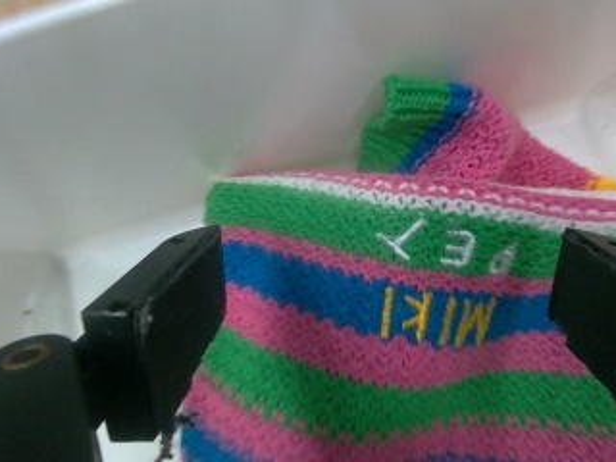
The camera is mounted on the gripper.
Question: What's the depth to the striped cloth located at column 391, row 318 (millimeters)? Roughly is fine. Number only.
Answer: 114

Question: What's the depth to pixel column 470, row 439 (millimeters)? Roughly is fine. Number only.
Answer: 125

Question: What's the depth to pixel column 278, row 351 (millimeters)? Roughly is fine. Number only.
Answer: 125

